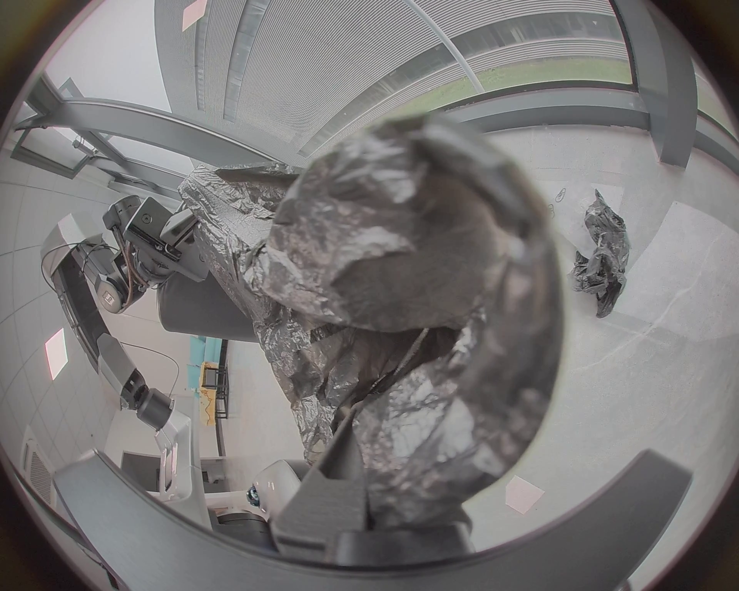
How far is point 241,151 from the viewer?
0.811 metres

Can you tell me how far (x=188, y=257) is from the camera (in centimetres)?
17.5

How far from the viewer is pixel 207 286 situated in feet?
0.825

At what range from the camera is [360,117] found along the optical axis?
0.519m

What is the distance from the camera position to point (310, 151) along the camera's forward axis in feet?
2.615

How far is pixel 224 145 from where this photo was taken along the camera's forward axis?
74.9 centimetres

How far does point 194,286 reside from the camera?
239mm

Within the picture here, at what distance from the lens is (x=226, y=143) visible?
2.449 ft
